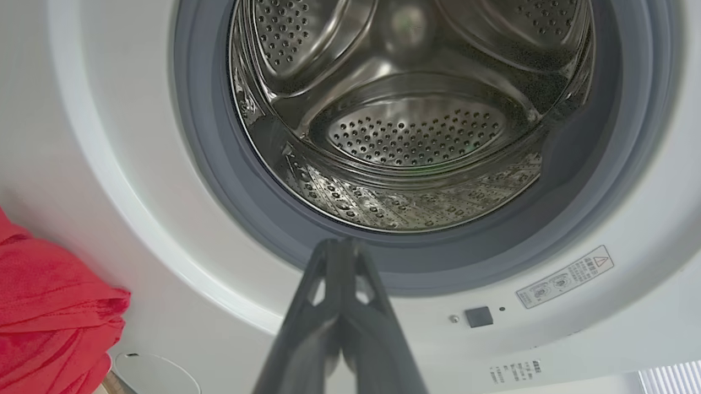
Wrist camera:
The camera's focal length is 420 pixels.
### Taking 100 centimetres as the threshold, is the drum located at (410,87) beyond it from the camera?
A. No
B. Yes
A

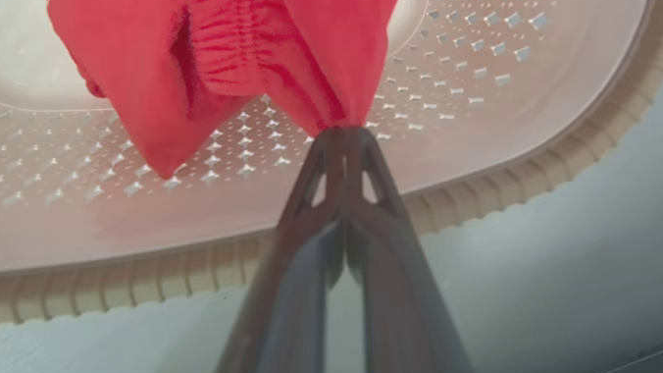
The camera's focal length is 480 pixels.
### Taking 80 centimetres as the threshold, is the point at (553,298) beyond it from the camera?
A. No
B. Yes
A

